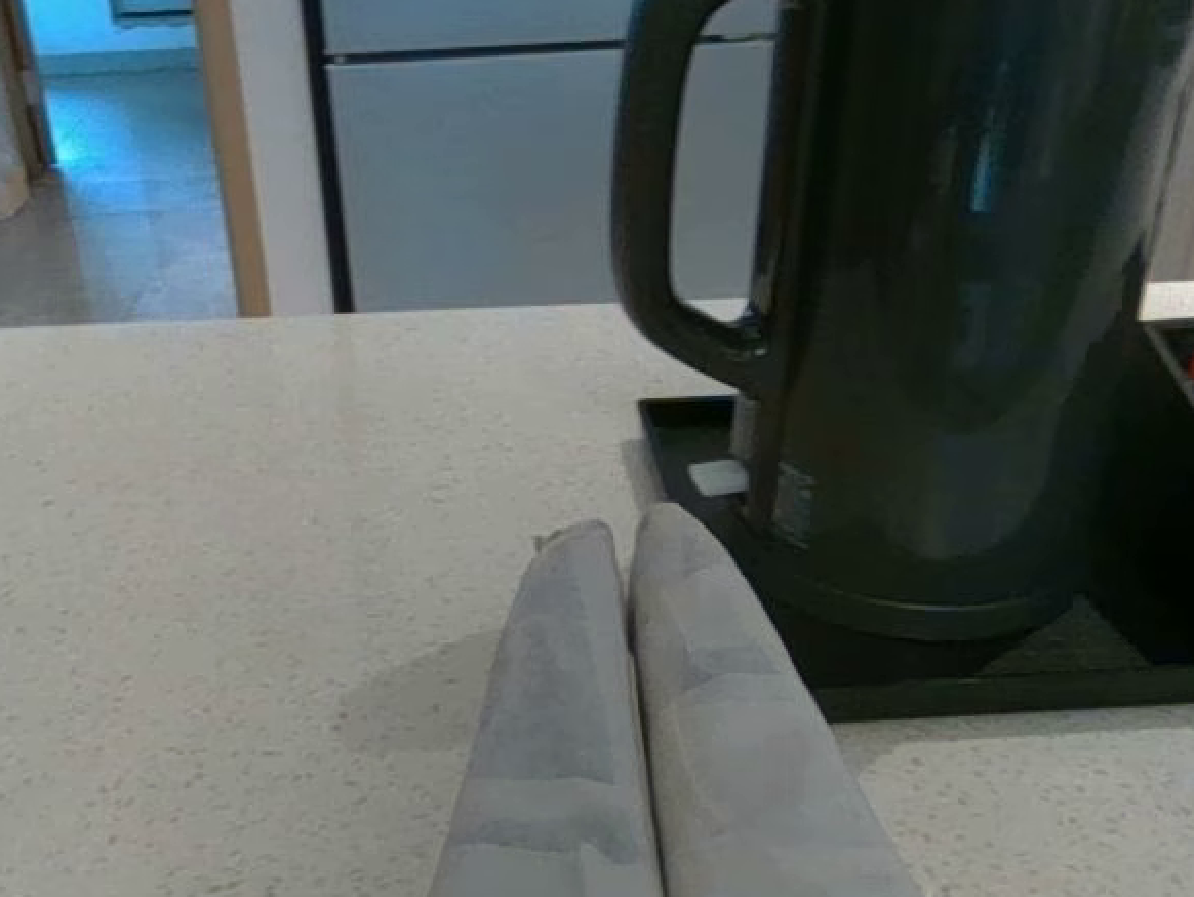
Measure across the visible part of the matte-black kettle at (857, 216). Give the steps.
Real span ≈ 18.2 cm
Endpoints: (613, 160), (1141, 282)
Span in pixels = √((1141 − 613)² + (282 − 160)²) = 542 px
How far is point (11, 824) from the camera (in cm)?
43.9
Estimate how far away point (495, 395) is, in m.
0.706
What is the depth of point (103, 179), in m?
4.675
